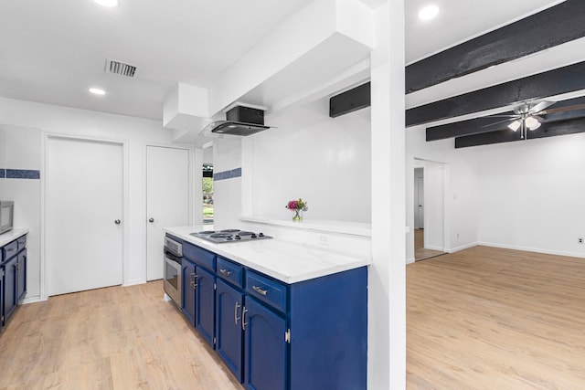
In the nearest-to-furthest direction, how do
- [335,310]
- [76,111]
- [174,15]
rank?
1. [335,310]
2. [174,15]
3. [76,111]

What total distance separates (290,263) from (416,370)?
1.37 metres

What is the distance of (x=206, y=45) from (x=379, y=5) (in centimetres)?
134

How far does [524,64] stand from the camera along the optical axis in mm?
3078

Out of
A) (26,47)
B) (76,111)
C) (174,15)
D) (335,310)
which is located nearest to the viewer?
(335,310)

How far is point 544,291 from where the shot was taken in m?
3.93

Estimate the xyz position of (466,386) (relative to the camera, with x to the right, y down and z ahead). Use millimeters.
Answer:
(1175, 1296, 1983)

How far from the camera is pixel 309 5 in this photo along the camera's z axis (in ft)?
5.88

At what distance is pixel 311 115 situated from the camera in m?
4.00

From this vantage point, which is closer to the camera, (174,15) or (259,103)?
(174,15)

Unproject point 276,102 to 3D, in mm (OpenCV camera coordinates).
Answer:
(-149, -859, 2732)

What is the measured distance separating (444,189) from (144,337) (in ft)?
20.4

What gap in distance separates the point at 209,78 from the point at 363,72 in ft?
5.50

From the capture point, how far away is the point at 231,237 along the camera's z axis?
2588 millimetres

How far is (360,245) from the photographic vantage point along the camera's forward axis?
190 cm

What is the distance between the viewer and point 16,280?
307 centimetres

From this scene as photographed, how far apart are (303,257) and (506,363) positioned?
1830 mm

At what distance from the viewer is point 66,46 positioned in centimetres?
232

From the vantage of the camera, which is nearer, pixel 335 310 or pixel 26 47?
pixel 335 310

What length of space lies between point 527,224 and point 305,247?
6819 mm

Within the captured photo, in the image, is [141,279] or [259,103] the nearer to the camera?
[259,103]

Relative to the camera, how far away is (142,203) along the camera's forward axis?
432cm

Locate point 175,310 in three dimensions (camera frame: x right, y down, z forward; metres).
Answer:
(-1.31, 1.30, 3.30)
